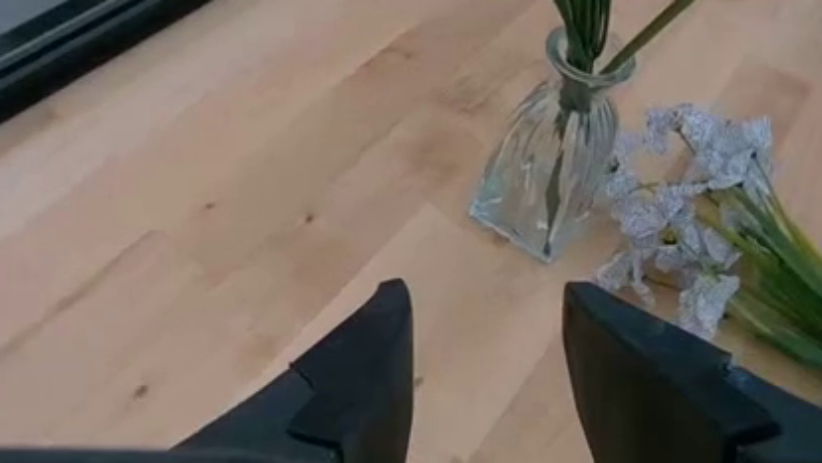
Operator: Tell me the sideways distance I'd have to cover to line up with the green stem at column 634, row 46. Tell me briefly.
Robot: 67 mm to the right.
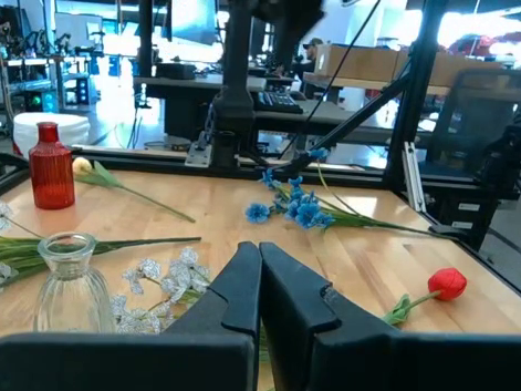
Operator: Tell me the sideways distance I'd have to cover to line up with the red bud. Tell me briefly.
Robot: 236 mm to the right.
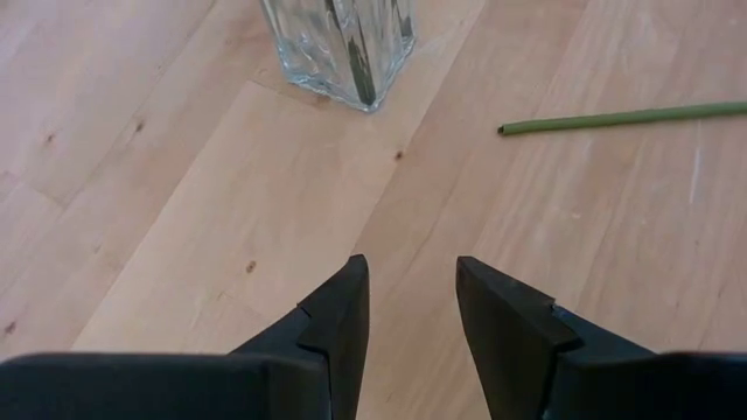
Operator: Tell me the sideways distance I'd have to cover to line up with the green stem at column 730, row 109. Tell me briefly.
Robot: 140 mm to the right.
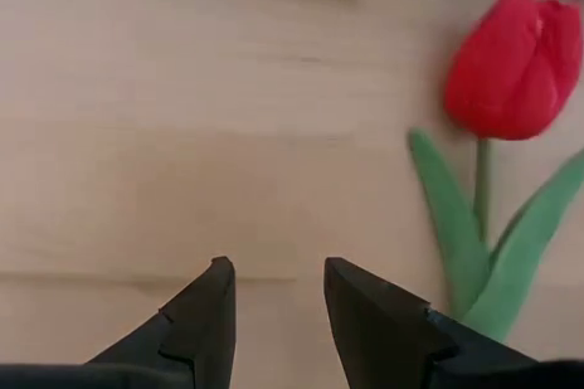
Operator: Tell me the sideways distance I'd have to cover to line up with the green stem. Tell me briefly.
Robot: 73 mm to the right.
